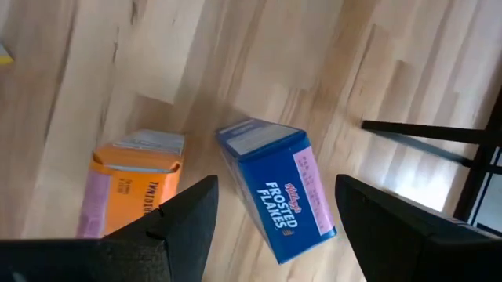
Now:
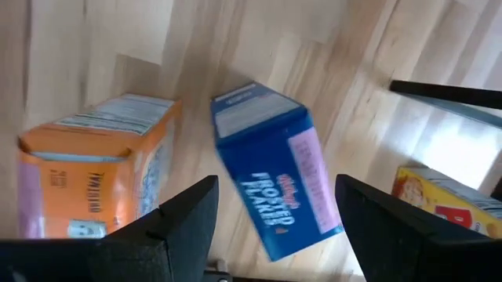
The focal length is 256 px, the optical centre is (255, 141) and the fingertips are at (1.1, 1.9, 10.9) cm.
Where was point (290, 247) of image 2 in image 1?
[294, 249]
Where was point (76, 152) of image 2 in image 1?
[139, 165]
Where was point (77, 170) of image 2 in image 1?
[140, 179]
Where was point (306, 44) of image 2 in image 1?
[294, 90]
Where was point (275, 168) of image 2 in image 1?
[282, 178]
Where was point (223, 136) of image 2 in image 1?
[241, 154]
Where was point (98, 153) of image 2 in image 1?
[155, 166]
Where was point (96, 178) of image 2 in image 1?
[153, 186]
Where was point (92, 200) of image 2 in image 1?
[147, 205]
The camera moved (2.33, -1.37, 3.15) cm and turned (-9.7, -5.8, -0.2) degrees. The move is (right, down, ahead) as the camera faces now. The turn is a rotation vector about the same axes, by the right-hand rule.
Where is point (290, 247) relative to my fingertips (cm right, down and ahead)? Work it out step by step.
Same point in image 1: (294, 249)
Lens distortion: small
With the camera's turn undone = (294, 249) rotated by (9.7, 5.8, 0.2) degrees = (318, 203)
Disparity in y = 203 − 247 = -44 px
Pixels from centre = 203 − 141 = 62 px
Depth = (focal length × move down − pixels from centre × move ahead) / disparity = (256 × (-1.37) − 62 × 3.15) / (-44) = (-350.72 − 195.3) / (-44) = -546.02 / (-44) = 12.4 cm
Right of the camera = (x − centre x) × depth / focal length = (290 − 255) × 12.4 / 256 = 1.7 cm
Down from the camera = (y − centre y) × depth / focal length = (247 − 141) × 12.4 / 256 = 5.1 cm
From the fingertips = (right, down, depth) − fingertips = (1.7, 5.1, 12.4) − (1.1, 1.9, 10.9) = (0.6, 3.2, 1.5) cm
Between the fingers? no
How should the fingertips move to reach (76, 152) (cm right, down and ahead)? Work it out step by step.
Same point in image 1: (139, 165)
Lens distortion: small
With the camera's turn undone = (139, 165) rotated by (9.7, 5.8, 0.2) degrees = (169, 121)
Disparity in x = 169 − 76 = 93 px
Pixels from centre = 169 − 255 = -86 px
Depth = (focal length × move right − pixels from centre × move ahead) / disparity = (256 × 2.33 − (-86) × 3.15) / 93 = (596.48 − (-270.9)) / 93 = 867.38 / 93 = 9.3 cm
Right of the camera = (x − centre x) × depth / focal length = (76 − 255) × 9.3 / 256 = -6.5 cm
Down from the camera = (y − centre y) × depth / focal length = (152 − 141) × 9.3 / 256 = 0.4 cm
From the fingertips = (right, down, depth) − fingertips = (-6.5, 0.4, 9.3) − (1.1, 1.9, 10.9) = (-7.6, -1.5, -1.6) cm
Between the fingers? no
